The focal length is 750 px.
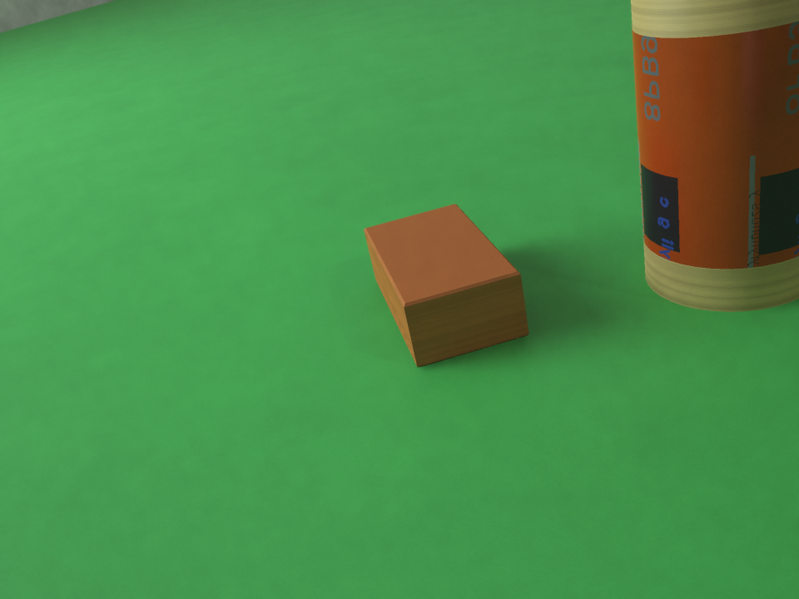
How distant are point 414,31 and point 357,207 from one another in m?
0.542

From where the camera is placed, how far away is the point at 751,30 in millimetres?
193

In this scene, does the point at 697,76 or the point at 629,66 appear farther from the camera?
the point at 629,66

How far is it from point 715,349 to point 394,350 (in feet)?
0.325

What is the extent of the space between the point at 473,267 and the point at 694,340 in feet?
0.229

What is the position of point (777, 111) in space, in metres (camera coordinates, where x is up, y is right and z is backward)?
(0.050, 0.102, -0.203)

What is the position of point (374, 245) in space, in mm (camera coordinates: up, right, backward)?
(20, -9, -274)

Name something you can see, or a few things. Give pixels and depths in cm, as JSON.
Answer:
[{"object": "block", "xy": [446, 284], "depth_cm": 23.5}]

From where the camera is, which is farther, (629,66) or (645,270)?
(629,66)

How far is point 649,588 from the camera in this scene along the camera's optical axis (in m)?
0.152

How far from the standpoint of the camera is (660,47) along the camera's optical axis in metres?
0.208

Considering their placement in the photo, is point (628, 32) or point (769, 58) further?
point (628, 32)

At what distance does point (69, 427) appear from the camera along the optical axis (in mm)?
250

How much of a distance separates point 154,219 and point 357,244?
0.505 ft

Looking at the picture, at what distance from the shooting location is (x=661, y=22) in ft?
0.672

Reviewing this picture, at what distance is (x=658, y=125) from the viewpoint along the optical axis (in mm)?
220

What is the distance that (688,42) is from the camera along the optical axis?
0.201 metres

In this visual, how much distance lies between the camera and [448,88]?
573 mm
